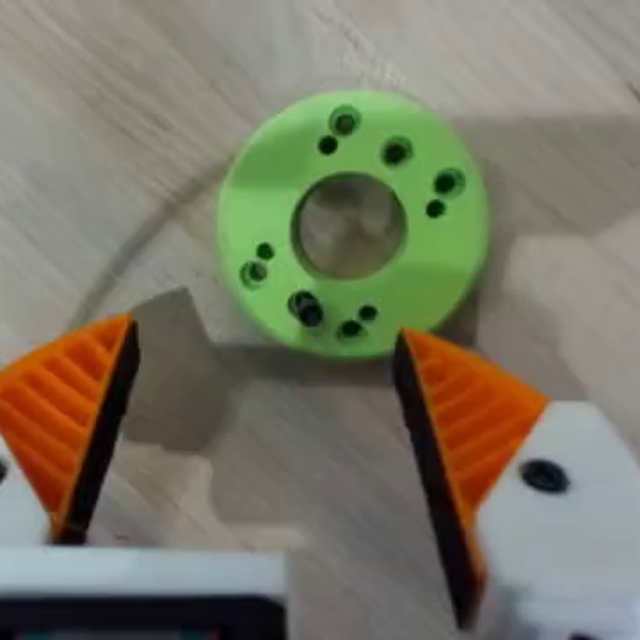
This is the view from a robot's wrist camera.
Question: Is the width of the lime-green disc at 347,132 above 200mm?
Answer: No

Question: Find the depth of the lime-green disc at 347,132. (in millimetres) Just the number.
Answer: 210

